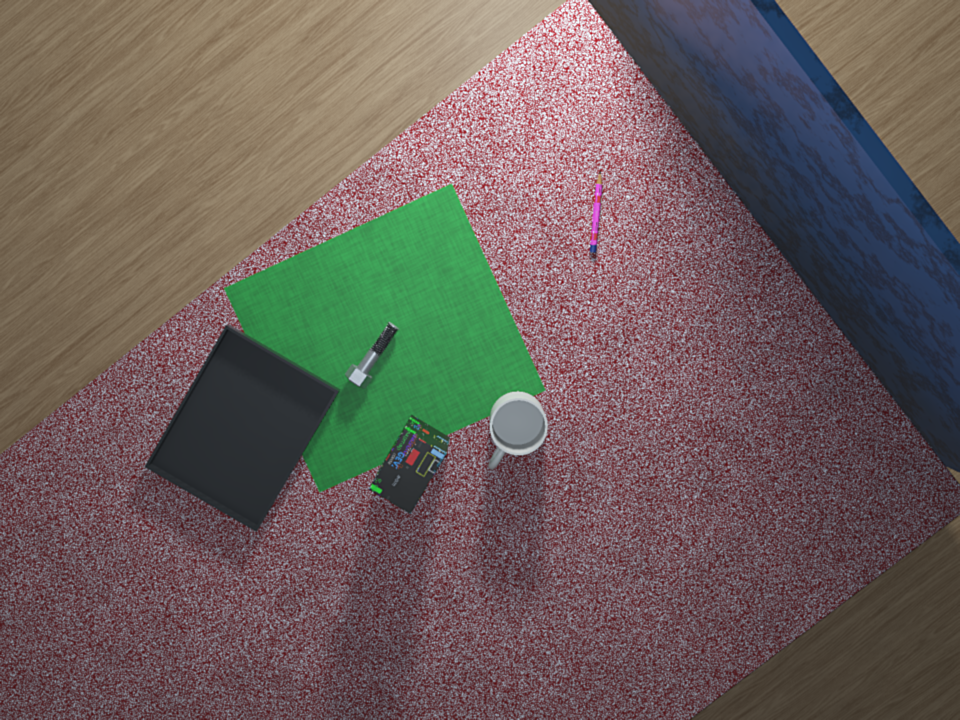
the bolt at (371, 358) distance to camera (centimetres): 188
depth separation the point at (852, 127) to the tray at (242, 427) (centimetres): 55
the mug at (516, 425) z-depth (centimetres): 191
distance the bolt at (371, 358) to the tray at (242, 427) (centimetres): 22
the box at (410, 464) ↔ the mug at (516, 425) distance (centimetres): 22
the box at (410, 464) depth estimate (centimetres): 175
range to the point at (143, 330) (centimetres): 256
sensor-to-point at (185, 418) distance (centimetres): 191
